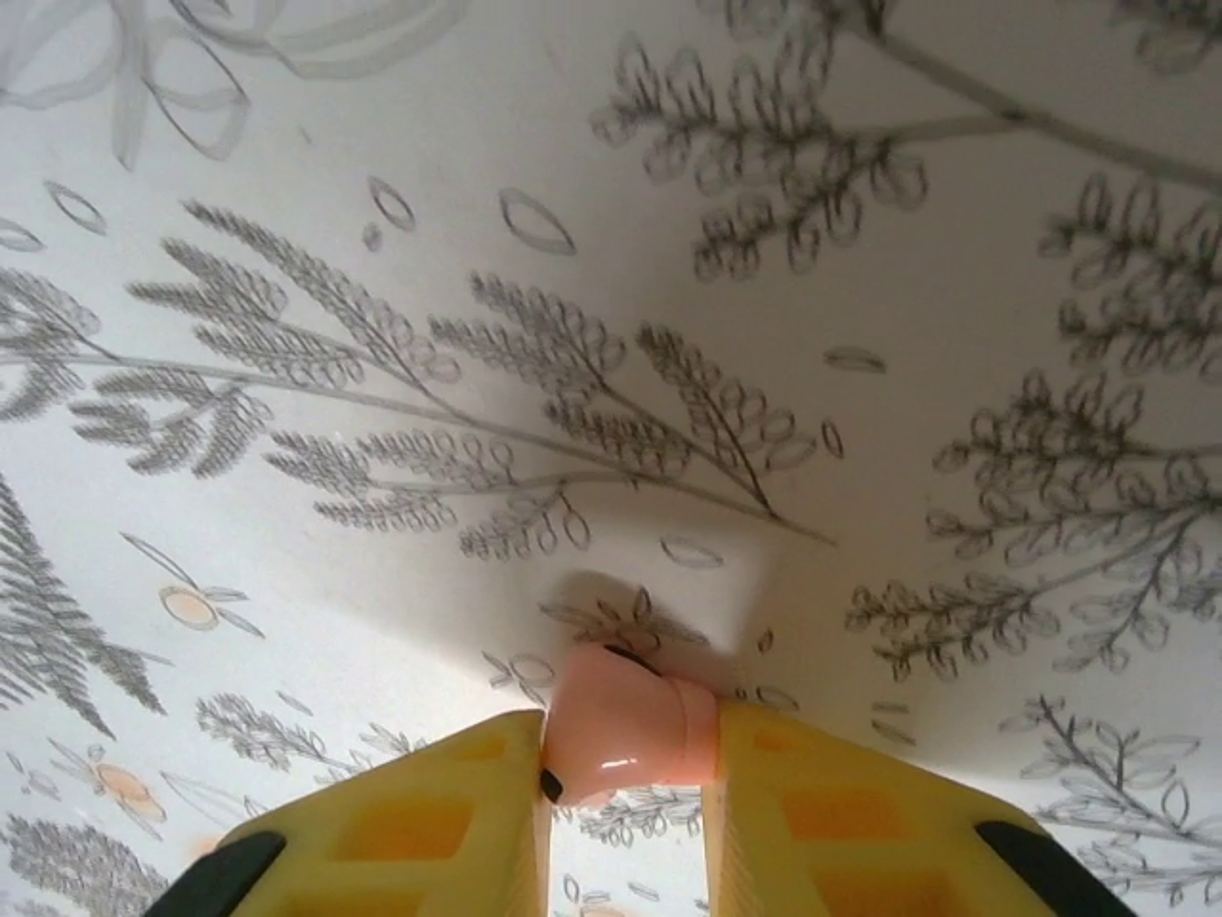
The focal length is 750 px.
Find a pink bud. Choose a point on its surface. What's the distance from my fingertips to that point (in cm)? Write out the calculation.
Where the fingertips would meet: at (626, 742), depth ≈ 9.3 cm
Pink bud: at (629, 721), depth ≈ 8.1 cm
Forward = object depth - fingertip depth = 8.1 - 9.3 = -1.2 cm
Right of the fingertips ≈ 0.0 cm
Down from the fingertips ≈ -0.7 cm
Straight-line distance = √(forward² + right² + down²) = √((-1.2)² + 0.0² + (-0.7)²) = 1.4 cm
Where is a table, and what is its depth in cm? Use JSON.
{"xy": [573, 289], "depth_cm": 6.6}
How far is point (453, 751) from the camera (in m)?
0.078
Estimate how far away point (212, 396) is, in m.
0.083
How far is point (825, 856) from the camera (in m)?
0.059
